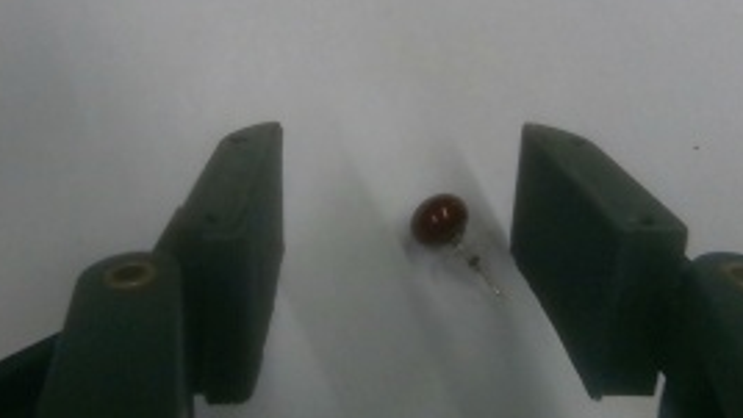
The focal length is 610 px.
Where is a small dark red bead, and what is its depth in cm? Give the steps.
Location: (442, 214)
Edge pixels: (411, 220), (467, 220)
Apparent size = 467 - 411 = 56 px
True size: about 1.1 cm
Depth = focal length * true size / apparent size = 610 * 1.1 / 56 = 12.0 cm
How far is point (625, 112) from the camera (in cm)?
13.4
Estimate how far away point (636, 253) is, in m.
0.07
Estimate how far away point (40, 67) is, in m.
0.13
